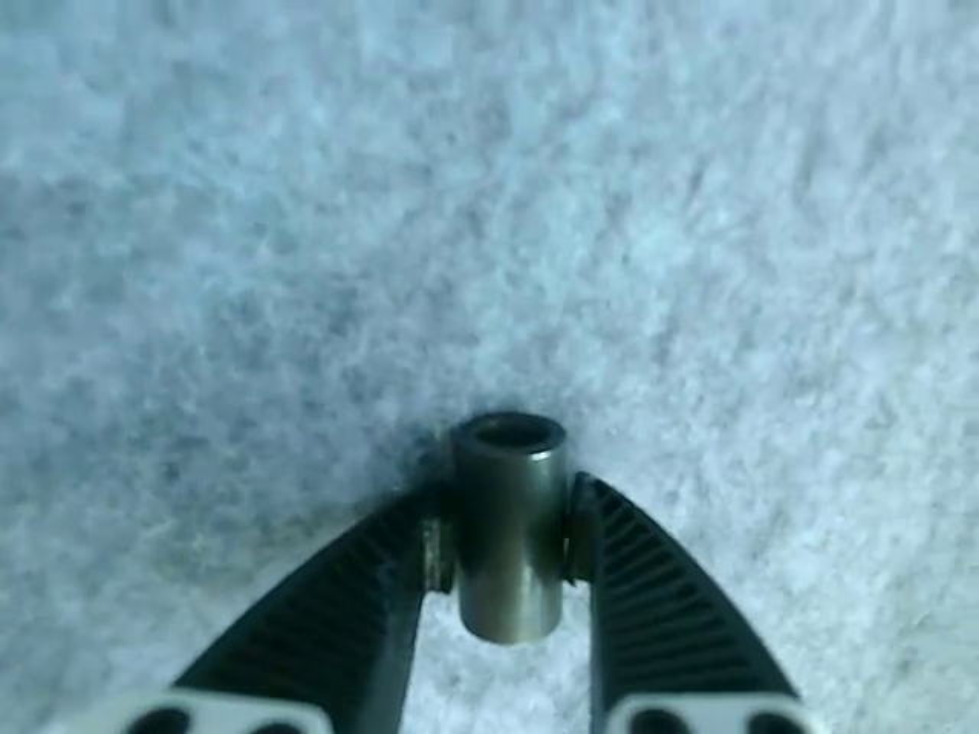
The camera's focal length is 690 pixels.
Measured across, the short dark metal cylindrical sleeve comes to 1.6 cm.
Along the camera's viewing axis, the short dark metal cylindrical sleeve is 10.1 cm out.
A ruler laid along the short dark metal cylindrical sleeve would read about 3.7 cm.
